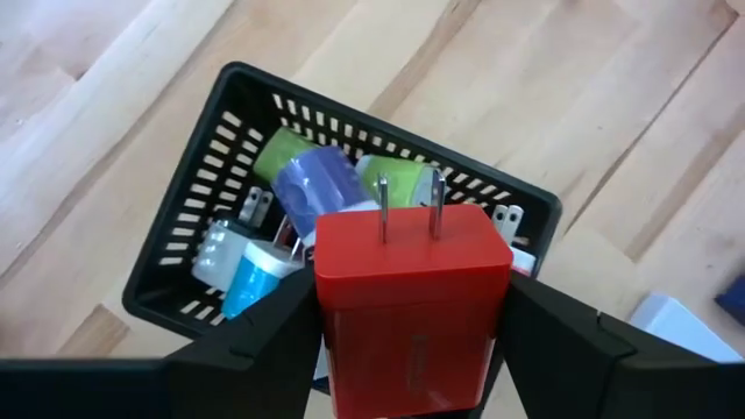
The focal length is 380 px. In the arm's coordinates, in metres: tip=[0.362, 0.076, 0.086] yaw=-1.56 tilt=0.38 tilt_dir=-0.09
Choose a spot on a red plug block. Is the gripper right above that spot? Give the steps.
Red plug block: pixel (412, 284)
Spot straight below the gripper: (410, 279)
Gap right in the picture ≈ -0.003 m
Gap up in the picture ≈ 0.003 m
Picture right, in the arm's axes = (cos(yaw), sin(yaw)) = (cos(-1.56), sin(-1.56)) = (0.011, -1.000)
Picture up, in the arm's axes = (-sin(yaw), cos(yaw)) = (1.000, 0.011)
Move = gap right × picture right + gap up × picture up = -0.003 × (0.011, -1.000) + 0.003 × (1.000, 0.011) = (0.003, 0.003) m
New position = tip + move = (0.362, 0.076) + (0.003, 0.003) = (0.365, 0.079) m
Length of the move = √(0.003² + 0.003²) = 0.004 m
Lined up (within 0.02 m)? 0.004 < 0.02, so yes
